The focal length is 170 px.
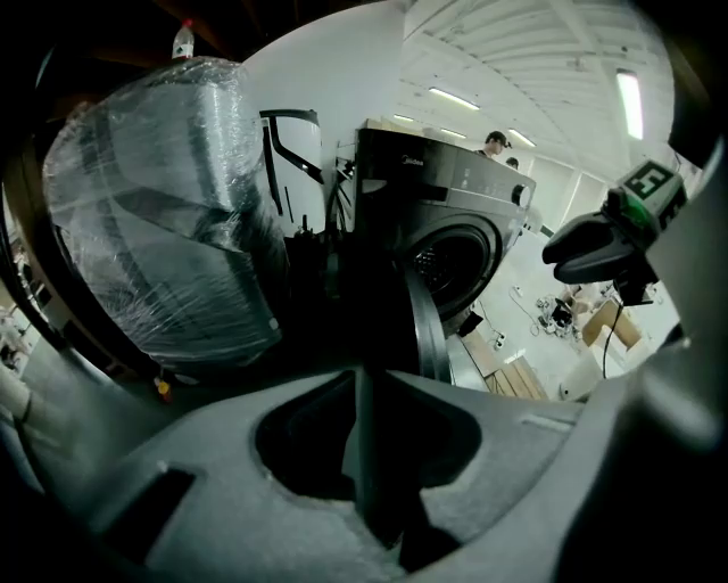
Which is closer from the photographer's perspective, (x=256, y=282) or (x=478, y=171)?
(x=478, y=171)

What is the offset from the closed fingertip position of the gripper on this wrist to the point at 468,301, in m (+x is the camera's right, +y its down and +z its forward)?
(0.443, 0.009, 0.579)

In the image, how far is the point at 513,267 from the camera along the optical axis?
2.33m

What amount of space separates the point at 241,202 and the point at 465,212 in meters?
0.57

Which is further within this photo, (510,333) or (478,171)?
(510,333)

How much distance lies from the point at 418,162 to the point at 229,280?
51.2 cm

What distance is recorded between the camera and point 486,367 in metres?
0.82

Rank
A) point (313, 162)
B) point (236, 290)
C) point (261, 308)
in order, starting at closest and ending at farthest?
point (236, 290), point (261, 308), point (313, 162)

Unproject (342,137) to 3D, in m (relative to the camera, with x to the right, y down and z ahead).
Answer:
(-0.198, -1.328, 1.236)

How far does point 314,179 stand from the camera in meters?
1.01

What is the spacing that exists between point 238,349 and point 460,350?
1073 mm

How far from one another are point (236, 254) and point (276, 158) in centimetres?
83.9

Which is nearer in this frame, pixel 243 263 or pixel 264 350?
pixel 243 263

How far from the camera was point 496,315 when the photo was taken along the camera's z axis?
1.53 metres

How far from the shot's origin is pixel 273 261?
53.8 cm

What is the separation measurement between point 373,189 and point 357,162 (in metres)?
0.06

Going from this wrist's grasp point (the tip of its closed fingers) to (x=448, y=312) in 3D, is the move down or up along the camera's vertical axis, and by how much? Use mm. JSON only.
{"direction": "down", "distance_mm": 61}

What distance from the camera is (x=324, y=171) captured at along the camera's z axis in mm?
1181

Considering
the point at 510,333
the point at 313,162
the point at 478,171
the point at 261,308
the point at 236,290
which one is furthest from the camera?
the point at 510,333

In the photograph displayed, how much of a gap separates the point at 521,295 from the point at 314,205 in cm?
261.8

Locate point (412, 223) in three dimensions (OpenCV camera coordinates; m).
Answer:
(0.109, -0.147, 0.379)

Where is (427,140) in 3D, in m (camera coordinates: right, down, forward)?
(0.121, -0.286, 0.266)

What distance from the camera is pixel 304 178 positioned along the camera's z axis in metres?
0.96

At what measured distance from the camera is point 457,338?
0.96 meters

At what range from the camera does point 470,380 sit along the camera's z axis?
2.516 feet

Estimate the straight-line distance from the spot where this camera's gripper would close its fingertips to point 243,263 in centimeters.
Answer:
44.6

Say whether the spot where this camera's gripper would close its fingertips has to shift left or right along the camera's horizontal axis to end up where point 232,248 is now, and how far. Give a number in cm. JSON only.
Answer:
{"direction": "left", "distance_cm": 33.2}
